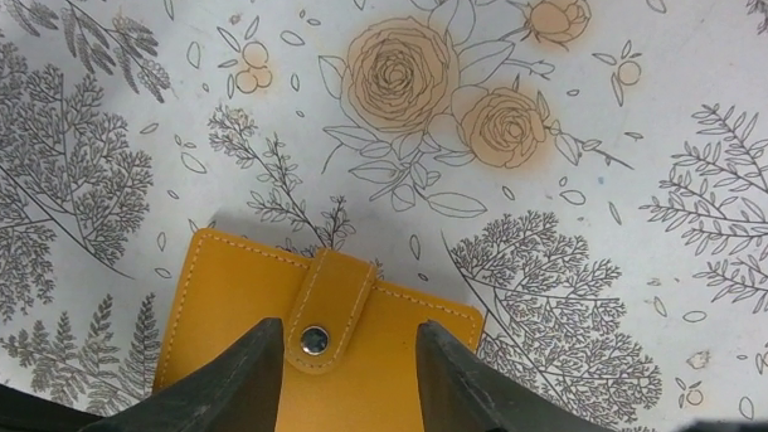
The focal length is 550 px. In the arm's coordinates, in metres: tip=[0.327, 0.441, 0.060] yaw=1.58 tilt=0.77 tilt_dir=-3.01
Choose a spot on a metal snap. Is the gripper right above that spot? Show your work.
Metal snap: at (314, 336)
Spot straight below the gripper: (361, 308)
Gap right in the picture: about -0.015 m
Gap up in the picture: about -0.009 m
Picture right, in the arm's axes = (cos(yaw), sin(yaw)) = (cos(1.58), sin(1.58)) = (-0.009, 1.000)
Picture up, in the arm's axes = (-sin(yaw), cos(yaw)) = (-1.000, -0.009)
Move = gap right * picture right + gap up * picture up = -0.015 * (-0.009, 1.000) + (-0.009) * (-1.000, -0.009) = (0.009, -0.015) m
Goal = tip + move = (0.327, 0.441) + (0.009, -0.015) = (0.336, 0.426) m
Length of the move = sqrt(0.009^2 + (-0.015)^2) = 0.017 m
Lined up (within 0.02 m)? 0.017 < 0.02, so yes
